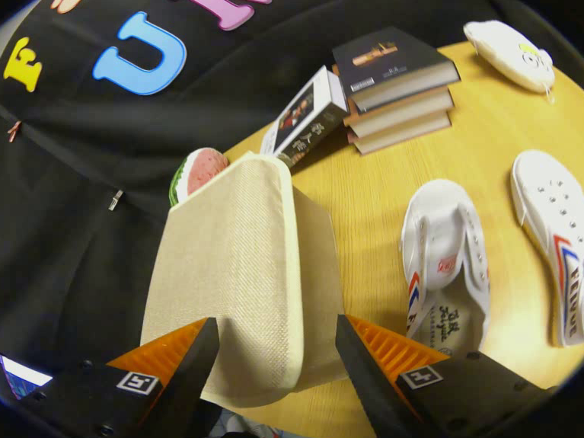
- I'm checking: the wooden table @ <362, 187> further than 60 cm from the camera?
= no
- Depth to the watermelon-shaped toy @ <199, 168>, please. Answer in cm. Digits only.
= 63.2
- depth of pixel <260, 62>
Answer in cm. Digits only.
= 59.1
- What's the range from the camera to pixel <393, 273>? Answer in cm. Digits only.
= 28.8
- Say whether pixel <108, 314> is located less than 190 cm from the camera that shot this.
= yes
